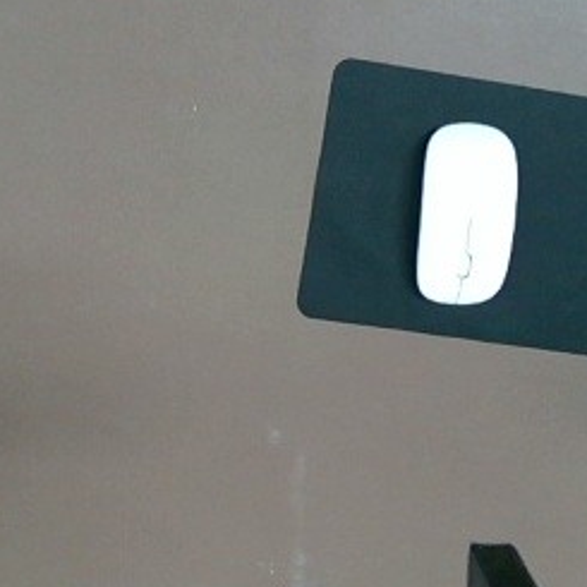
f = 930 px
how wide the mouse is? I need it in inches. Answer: Looks like 2.4 inches.
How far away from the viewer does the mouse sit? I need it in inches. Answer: Estimated at 22.5 inches.
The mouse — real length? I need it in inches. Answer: Around 4.5 inches long.
